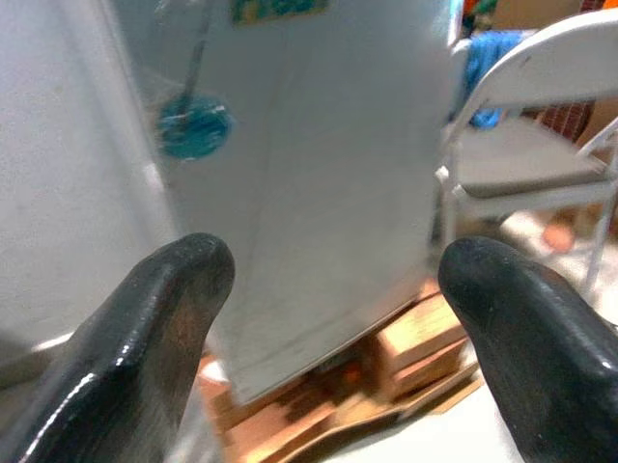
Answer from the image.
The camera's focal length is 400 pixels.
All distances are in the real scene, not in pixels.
<question>Next, the distance between the spot at pixel (184, 142) and the spot at pixel (566, 191).</question>
<answer>That's roughly 81.4 cm.</answer>
<question>In this picture, how far from the camera is the spot at pixel (566, 191)?</question>
<answer>About 84.2 cm.</answer>
<question>What's the depth of the spot at pixel (222, 260) in this frame?</question>
<answer>Somewhere near 9.7 cm.</answer>
<question>How distant is the spot at pixel (436, 381) from the spot at pixel (325, 317)?</question>
<answer>Estimated: 36.3 cm.</answer>
<question>Is the spot at pixel (325, 317) more distant from the camera than 100 cm? Return a boolean.</question>
<answer>false</answer>
<question>How much distance lies between the spot at pixel (222, 260) and the spot at pixel (199, 235), point to point?</question>
<answer>Estimated: 0.8 cm.</answer>
<question>What's the depth of the spot at pixel (184, 142) in this frame?</question>
<answer>Depth: 37.5 cm.</answer>
<question>Judging by depth only, is the spot at pixel (199, 235) nearer to the viewer than the spot at pixel (436, 381)? Return a boolean.</question>
<answer>true</answer>
